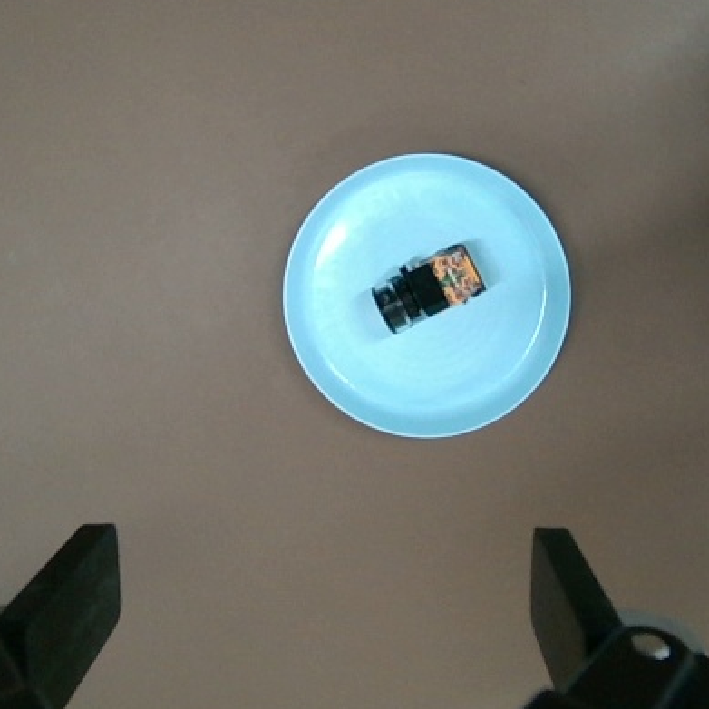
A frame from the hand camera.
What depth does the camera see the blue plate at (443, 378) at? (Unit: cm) 47.5 cm
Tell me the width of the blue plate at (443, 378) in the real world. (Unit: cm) 18.6 cm
